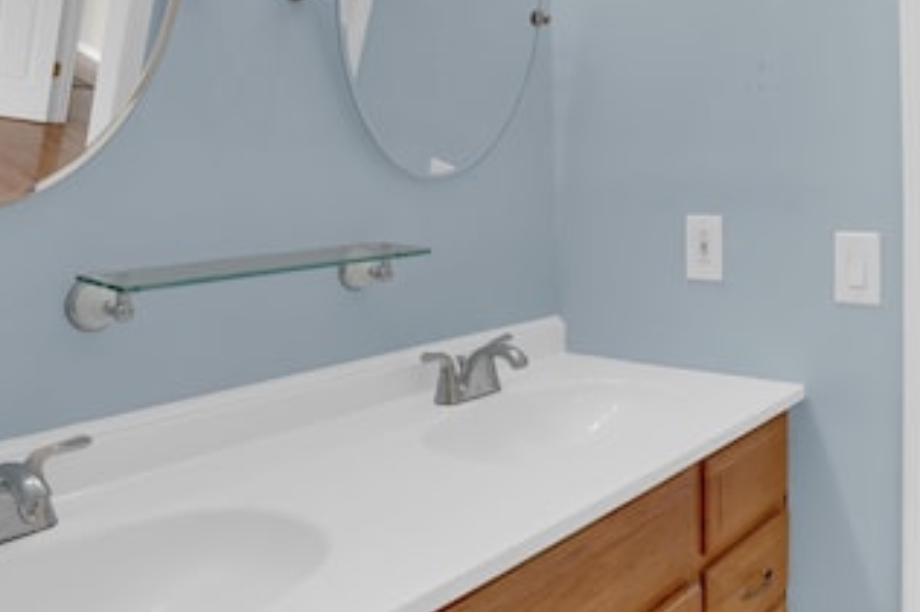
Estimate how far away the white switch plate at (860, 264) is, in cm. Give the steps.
Opposite edges: (858, 231), (857, 306)
True size ≈ 13.1 cm
Size in pixels = √((858 − 857)² + (306 − 231)²) = 75 px
Focal length ≈ 900 px
Distance from the camera = focal length × true size / size in pixels = 900 × 13.1 / 75 = 157.2 cm
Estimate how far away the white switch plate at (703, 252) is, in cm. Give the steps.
Opposite edges: (703, 214), (703, 282)
True size ≈ 13.2 cm
Size in pixels = 282 − 214 = 68 px
Distance from the camera = focal length × true size / size in pixels = 900 × 13.2 / 68 = 174.7 cm
